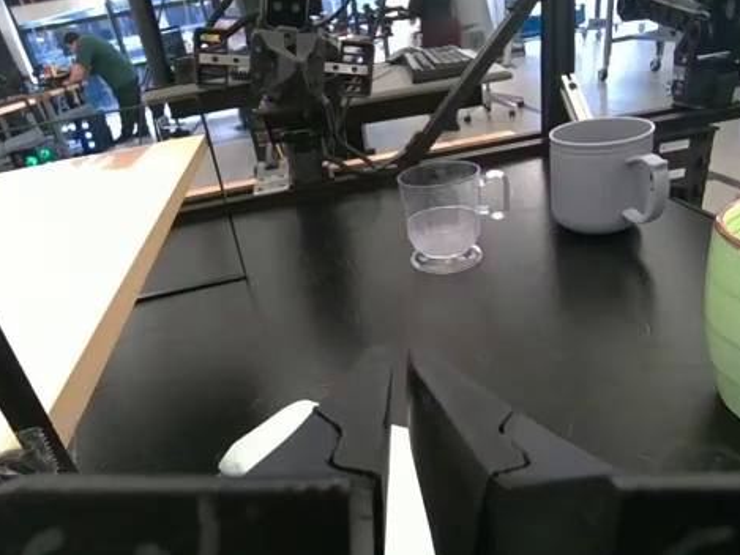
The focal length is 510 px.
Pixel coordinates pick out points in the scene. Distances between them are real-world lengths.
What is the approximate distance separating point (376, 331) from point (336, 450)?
1.110ft

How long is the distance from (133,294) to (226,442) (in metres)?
0.149

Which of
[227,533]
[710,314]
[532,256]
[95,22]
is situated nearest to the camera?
[227,533]

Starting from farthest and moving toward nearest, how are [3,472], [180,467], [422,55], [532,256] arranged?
[422,55]
[532,256]
[180,467]
[3,472]

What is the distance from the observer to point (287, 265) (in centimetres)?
53.1

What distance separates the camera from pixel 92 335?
158 millimetres

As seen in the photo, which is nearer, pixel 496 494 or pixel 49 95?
pixel 496 494

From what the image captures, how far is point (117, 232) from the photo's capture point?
24.9 cm

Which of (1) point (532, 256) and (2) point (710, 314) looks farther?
(1) point (532, 256)

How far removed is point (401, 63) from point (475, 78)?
2.437 feet

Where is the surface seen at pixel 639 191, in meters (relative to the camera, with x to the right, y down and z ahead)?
(0.227, -0.072, 0.438)

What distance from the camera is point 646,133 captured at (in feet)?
1.435

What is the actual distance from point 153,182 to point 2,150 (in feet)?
15.968

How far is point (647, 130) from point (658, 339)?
203 millimetres

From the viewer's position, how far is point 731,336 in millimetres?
247

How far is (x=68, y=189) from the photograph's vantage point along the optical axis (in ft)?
1.140

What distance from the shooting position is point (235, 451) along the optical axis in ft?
0.910

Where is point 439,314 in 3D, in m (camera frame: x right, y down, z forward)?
(0.054, 0.029, 0.407)

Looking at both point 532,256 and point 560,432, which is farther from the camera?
point 532,256

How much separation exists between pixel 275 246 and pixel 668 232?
39.4 centimetres

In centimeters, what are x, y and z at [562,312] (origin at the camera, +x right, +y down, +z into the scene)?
(14.3, 2.7, 38.6)

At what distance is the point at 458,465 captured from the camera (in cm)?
7.1

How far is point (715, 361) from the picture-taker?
271 millimetres
